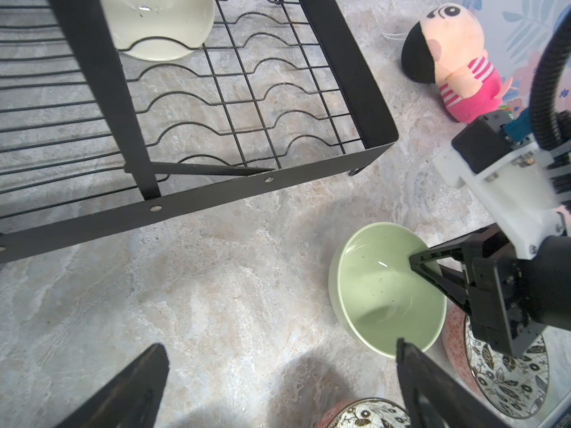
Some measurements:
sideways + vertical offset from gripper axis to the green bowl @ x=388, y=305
right by 4.5 in, down by 4.5 in
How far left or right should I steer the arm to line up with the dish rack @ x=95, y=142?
left by 7.3 in
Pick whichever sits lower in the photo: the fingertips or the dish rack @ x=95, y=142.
the fingertips
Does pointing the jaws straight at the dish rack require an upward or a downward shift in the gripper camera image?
up
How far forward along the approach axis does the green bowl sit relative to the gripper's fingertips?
around 5.2 in
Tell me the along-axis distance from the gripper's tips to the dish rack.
around 7.1 in
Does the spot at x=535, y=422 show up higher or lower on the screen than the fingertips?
lower
